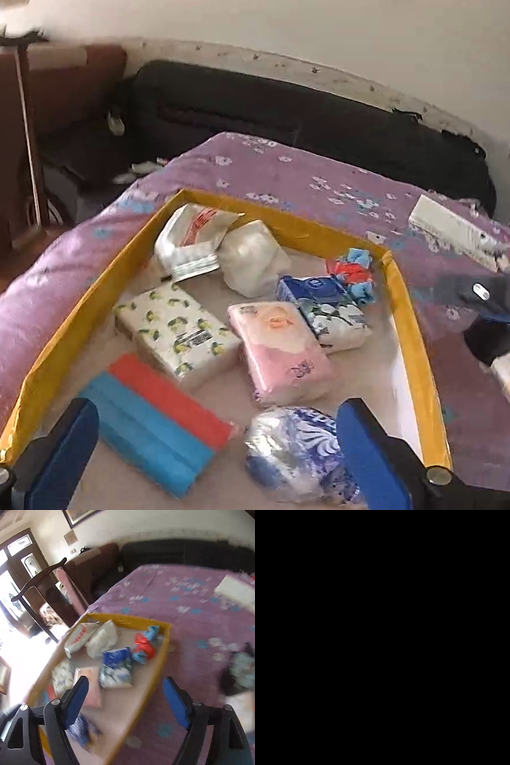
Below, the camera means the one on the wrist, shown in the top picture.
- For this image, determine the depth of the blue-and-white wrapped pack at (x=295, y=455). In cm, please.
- Around 16.9 centimeters
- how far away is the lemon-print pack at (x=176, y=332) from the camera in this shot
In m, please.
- Around 0.220 meters
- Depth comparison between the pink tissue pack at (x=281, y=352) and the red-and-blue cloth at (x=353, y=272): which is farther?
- The red-and-blue cloth
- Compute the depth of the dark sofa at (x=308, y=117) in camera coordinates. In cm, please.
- Around 137.7 centimeters
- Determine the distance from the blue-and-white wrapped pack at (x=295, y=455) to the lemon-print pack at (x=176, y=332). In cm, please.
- Around 10.2 centimeters
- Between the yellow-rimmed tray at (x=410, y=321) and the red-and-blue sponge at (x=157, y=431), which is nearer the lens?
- The red-and-blue sponge
